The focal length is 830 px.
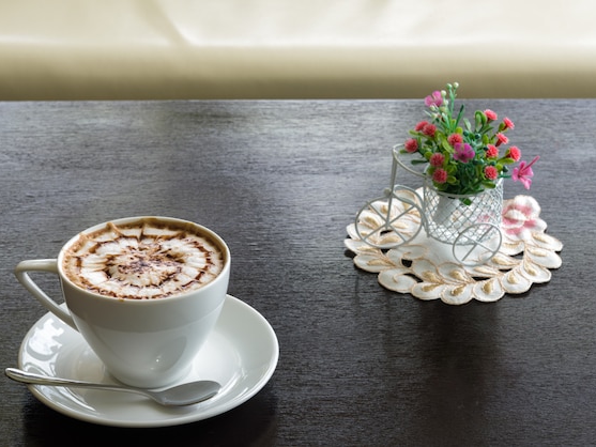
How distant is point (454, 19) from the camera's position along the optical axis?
185 cm

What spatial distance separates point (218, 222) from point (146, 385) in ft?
0.96

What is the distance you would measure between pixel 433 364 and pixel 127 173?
0.48 metres

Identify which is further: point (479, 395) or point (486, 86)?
point (486, 86)

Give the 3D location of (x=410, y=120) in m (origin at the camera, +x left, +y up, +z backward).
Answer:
(-0.16, 0.14, -1.16)

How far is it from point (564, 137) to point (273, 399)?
0.66 m

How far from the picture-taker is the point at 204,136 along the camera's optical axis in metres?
1.10

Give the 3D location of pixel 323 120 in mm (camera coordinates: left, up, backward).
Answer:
(-36, 144, -1157)

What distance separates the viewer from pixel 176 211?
928 mm

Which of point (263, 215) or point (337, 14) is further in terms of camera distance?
point (337, 14)

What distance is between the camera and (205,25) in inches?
71.1

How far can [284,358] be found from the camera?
70 cm

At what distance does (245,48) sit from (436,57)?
0.39m

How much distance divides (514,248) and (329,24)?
3.47ft

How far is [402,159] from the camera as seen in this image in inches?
42.5

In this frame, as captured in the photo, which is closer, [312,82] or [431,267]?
[431,267]

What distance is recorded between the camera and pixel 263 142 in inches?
42.8

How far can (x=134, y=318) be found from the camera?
59cm

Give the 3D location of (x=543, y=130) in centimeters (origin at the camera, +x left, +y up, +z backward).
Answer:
(-34, 13, -114)

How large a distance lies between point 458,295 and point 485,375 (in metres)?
0.13

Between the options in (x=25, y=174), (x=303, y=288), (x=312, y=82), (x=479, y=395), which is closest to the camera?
(x=479, y=395)

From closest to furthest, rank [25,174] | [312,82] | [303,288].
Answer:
1. [303,288]
2. [25,174]
3. [312,82]

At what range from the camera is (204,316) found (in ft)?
2.03
